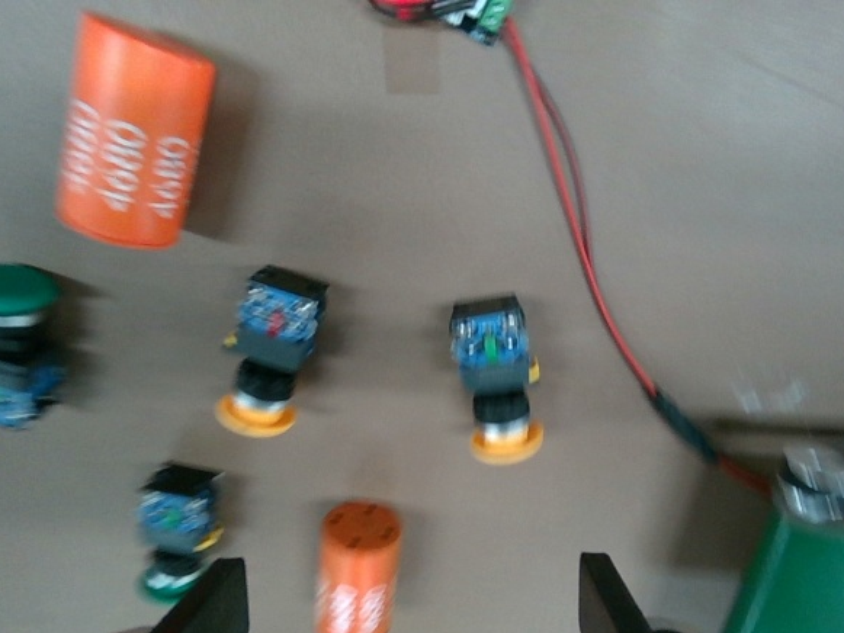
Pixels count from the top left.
Starting at the orange cylinder @ (143,87) in the picture, which horizontal direction leads away from the green-capped button @ (16,289), left or right?
Right
In a coordinate system for this image where y increases upward, would the orange cylinder @ (143,87) get a lower y value than the green-capped button @ (16,289)?
No
If the gripper were lined up over the orange cylinder @ (143,87) but meant to reach the green-capped button @ (16,289), which way should it shift in the image, left or right?
Left
